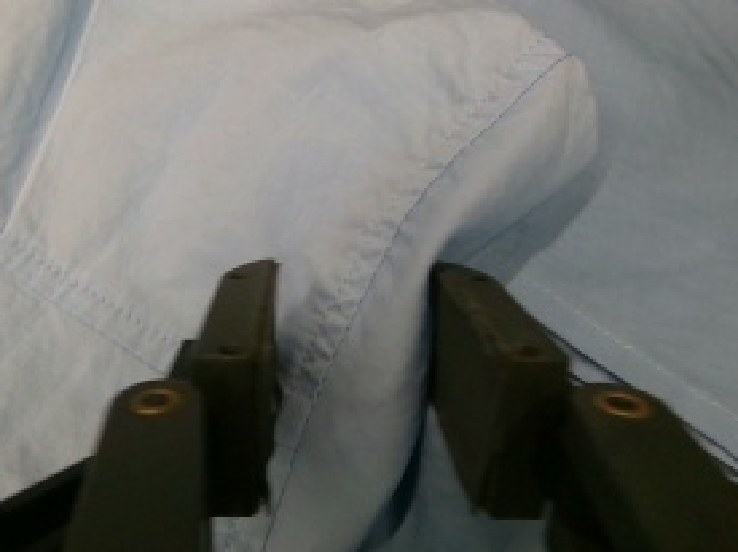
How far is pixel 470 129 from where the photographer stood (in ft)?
0.329

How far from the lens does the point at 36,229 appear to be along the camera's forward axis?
0.369 feet

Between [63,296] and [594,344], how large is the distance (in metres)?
0.101

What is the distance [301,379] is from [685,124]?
0.345ft

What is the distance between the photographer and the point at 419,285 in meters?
0.094

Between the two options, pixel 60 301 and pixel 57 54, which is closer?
pixel 60 301

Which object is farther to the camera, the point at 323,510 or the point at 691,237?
the point at 691,237

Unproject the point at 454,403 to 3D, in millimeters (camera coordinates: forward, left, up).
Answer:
(82, -11, -18)

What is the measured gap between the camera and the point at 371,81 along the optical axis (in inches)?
4.28

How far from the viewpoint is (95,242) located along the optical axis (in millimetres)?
110

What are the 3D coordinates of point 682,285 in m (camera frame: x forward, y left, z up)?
(0.120, -0.060, -0.002)

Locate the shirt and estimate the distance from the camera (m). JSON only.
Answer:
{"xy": [140, 121], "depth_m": 0.124}

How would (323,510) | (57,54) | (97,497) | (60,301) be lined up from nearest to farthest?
(97,497) → (323,510) → (60,301) → (57,54)

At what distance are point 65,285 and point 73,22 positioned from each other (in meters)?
0.078

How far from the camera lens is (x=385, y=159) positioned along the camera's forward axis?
0.329 feet

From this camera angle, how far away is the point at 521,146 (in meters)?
0.102

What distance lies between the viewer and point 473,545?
0.088 meters

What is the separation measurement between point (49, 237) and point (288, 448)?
6.8cm
